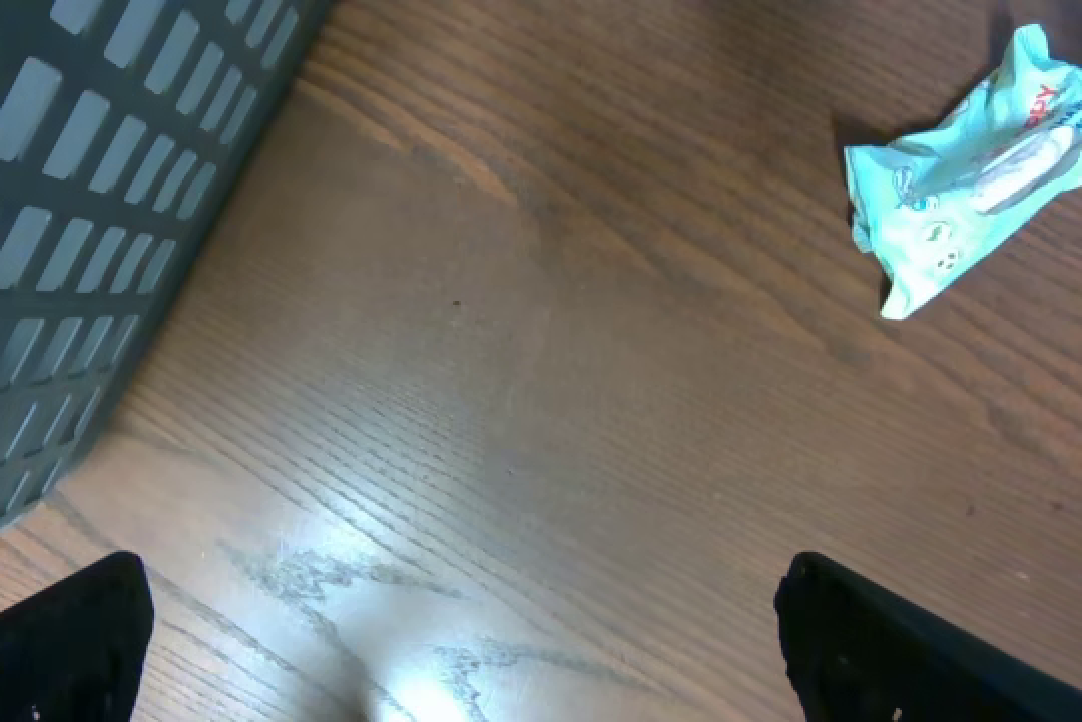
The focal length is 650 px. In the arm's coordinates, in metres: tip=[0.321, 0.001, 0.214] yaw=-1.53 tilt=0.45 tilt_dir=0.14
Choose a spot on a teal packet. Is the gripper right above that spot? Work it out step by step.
Teal packet: at (948, 189)
Going straight down, the gripper lands at: (475, 429)
Offset right in the picture ≈ 0.194 m
Offset up in the picture ≈ 0.106 m
Picture right, in the arm's axes = (cos(yaw), sin(yaw)) = (cos(-1.53), sin(-1.53)) = (0.041, -0.999)
Picture up, in the arm's axes = (-sin(yaw), cos(yaw)) = (0.999, 0.041)
Move = offset right · picture right + offset up · picture up = 0.194 · (0.041, -0.999) + 0.106 · (0.999, 0.041) = (0.114, -0.189) m
New position = tip + move = (0.321, 0.001) + (0.114, -0.189) = (0.435, -0.188) m
Length of the move = √(0.114² + (-0.189)²) = 0.221 m
Lined up (within 0.02 m)? 0.221 ≥ 0.02, so no
